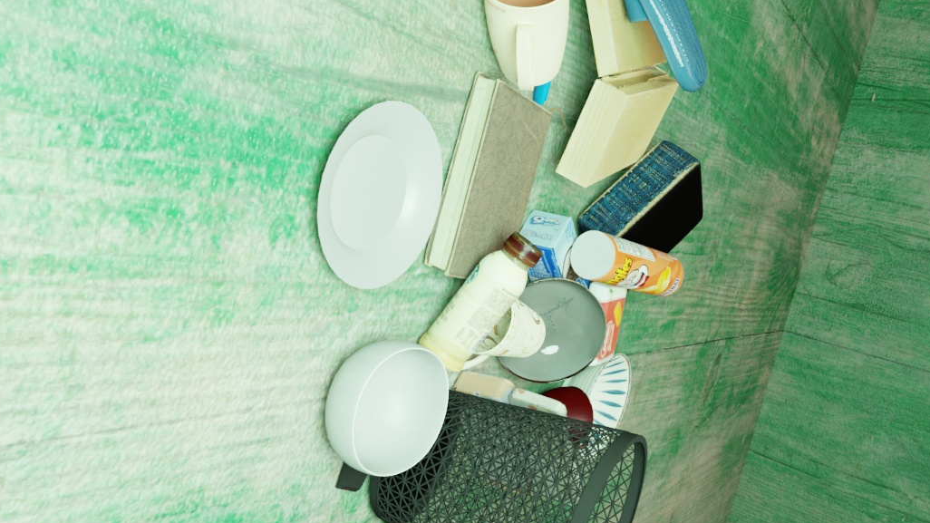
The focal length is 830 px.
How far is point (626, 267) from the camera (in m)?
1.087
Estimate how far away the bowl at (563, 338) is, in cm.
106.9
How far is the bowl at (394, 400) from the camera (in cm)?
81.6
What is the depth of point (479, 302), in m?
0.864
